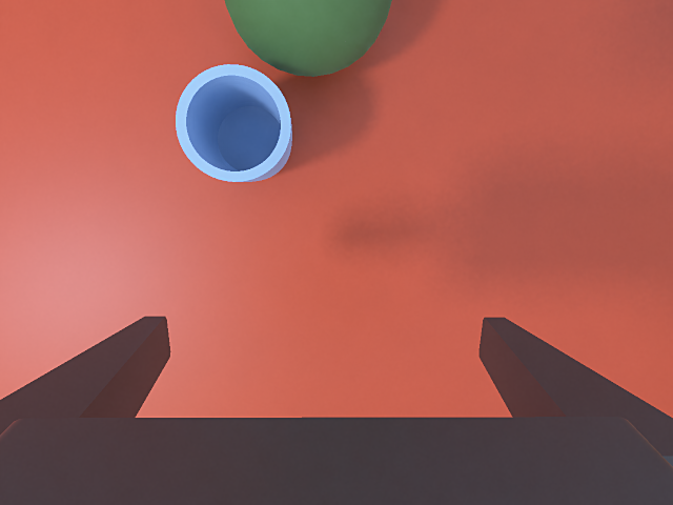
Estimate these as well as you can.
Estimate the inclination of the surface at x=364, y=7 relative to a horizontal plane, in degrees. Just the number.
50

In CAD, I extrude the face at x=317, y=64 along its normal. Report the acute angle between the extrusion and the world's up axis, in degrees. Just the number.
76

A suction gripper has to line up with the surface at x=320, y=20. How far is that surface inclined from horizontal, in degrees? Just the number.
39

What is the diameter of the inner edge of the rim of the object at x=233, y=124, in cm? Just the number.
3

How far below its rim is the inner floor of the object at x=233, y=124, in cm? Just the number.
5

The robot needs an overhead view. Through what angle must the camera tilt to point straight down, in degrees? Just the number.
9

